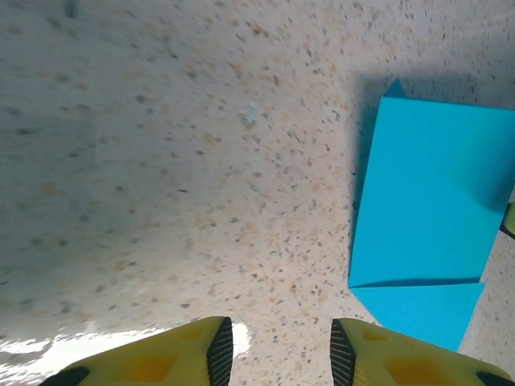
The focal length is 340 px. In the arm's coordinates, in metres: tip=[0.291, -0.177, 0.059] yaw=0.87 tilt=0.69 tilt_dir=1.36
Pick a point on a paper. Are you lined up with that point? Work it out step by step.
Paper: at (434, 200)
Spot straight below the gripper: (207, 279)
Error right in the image ≈ 0.120 m
Error up in the image ≈ 0.023 m
Image right, in the arm's axes = (cos(yaw), sin(yaw)) = (cos(0.87), sin(0.87)) = (0.645, 0.764)
Image up, in the arm's axes = (-sin(yaw), cos(yaw)) = (-0.764, 0.645)
Move = error right × image right + error up × image up = 0.120 × (0.645, 0.764) + 0.023 × (-0.764, 0.645) = (0.060, 0.107) m
New position = tip + move = (0.291, -0.177) + (0.060, 0.107) = (0.351, -0.070) m
Distance to move = √(0.060² + 0.107²) = 0.123 m
Lined up (within 0.02 m)? 0.123 ≥ 0.02, so no
